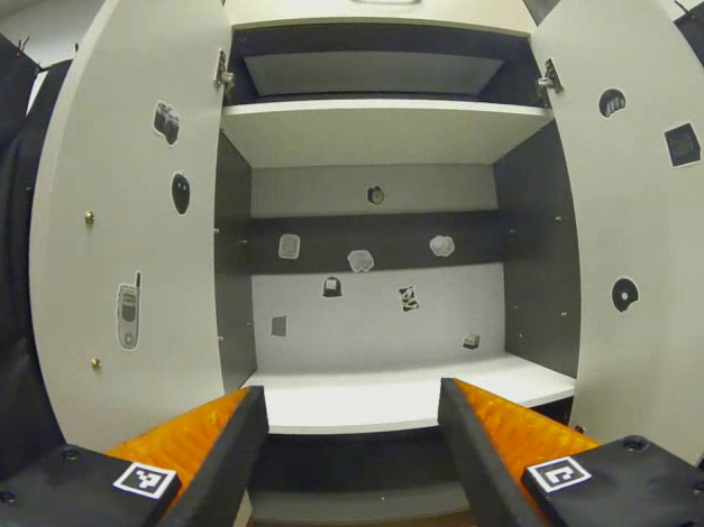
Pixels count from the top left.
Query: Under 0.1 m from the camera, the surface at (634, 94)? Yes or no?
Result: no
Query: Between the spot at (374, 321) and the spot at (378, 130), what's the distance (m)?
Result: 0.432 m
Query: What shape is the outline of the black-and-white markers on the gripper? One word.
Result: square
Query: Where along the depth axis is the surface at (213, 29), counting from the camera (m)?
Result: 0.343 m
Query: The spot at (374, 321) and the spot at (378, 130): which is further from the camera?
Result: the spot at (374, 321)
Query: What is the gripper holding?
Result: nothing
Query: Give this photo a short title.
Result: Open cabinet with stickers
